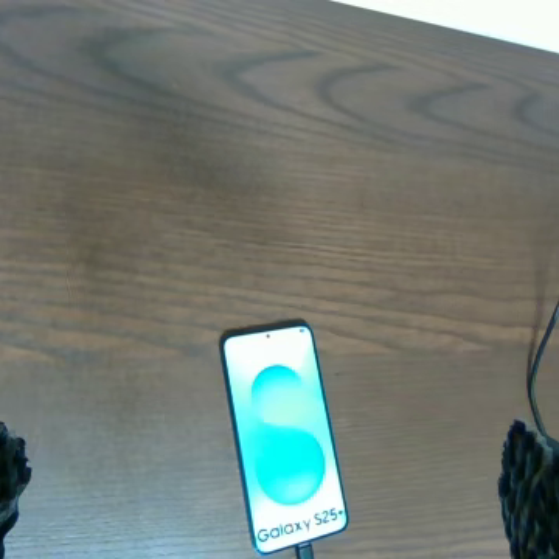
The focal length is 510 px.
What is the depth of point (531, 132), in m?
0.55
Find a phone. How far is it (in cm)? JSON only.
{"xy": [283, 429], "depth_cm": 37.7}
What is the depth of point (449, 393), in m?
0.44
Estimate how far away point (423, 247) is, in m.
0.47
